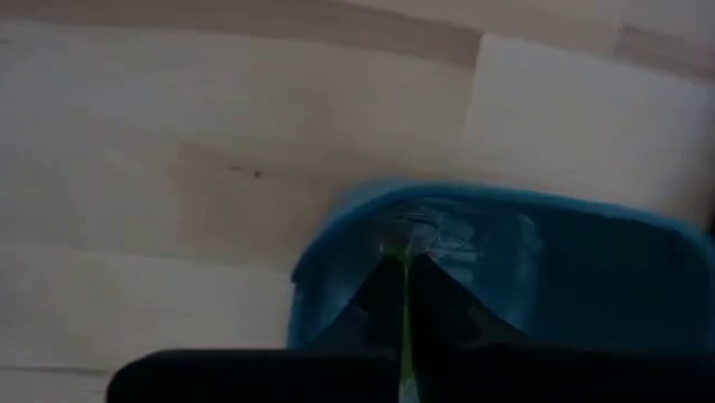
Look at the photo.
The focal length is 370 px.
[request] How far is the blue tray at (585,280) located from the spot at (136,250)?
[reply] about 15.8 centimetres
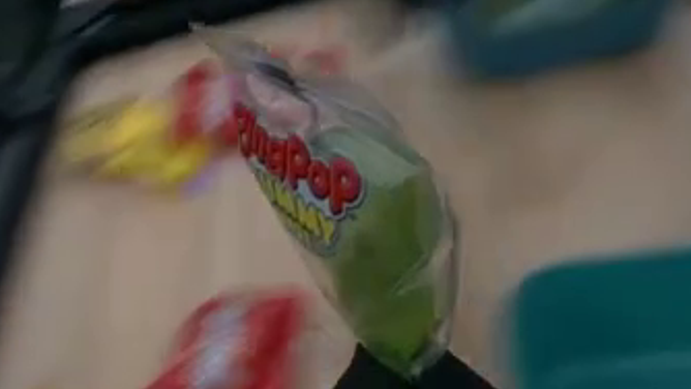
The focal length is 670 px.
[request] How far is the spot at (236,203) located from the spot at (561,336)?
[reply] about 21.5 centimetres
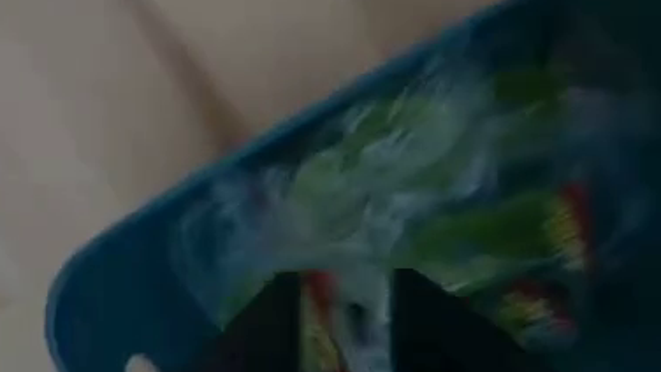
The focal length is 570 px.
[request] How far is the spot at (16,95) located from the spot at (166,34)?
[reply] about 5.1 centimetres
